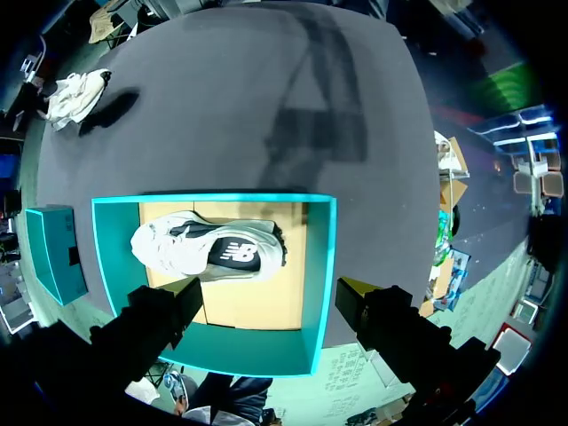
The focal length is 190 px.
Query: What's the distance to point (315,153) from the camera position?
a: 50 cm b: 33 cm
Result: b: 33 cm
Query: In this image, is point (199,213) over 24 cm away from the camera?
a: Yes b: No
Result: a: Yes
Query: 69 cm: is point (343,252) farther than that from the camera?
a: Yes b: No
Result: b: No
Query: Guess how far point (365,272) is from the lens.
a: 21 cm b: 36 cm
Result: b: 36 cm
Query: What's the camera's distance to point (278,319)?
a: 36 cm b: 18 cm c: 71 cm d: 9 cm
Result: a: 36 cm
